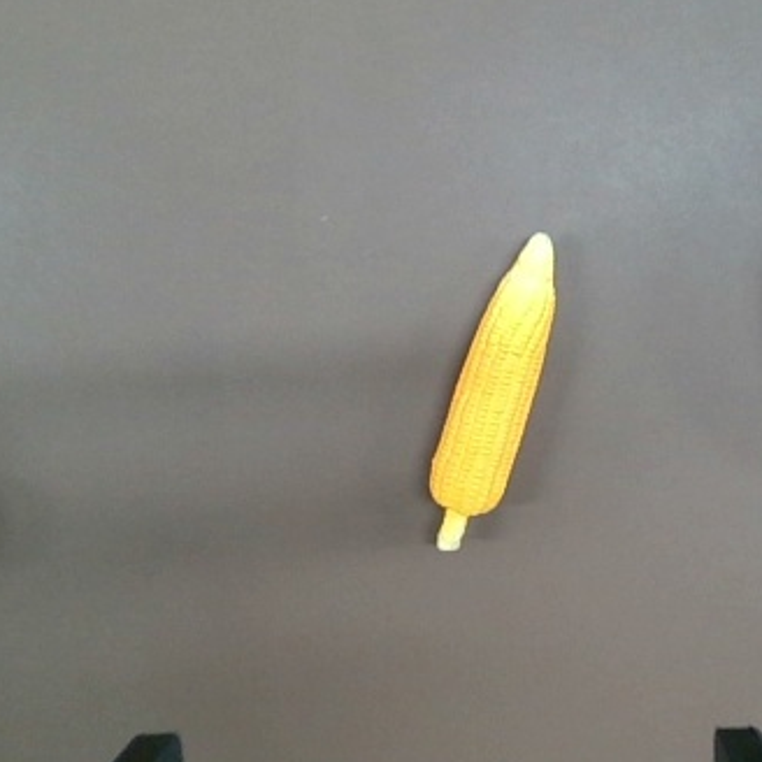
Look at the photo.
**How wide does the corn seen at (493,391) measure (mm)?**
About 46mm.

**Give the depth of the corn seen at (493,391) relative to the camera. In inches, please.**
About 21.8in.

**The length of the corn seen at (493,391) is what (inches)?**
About 8.3in.

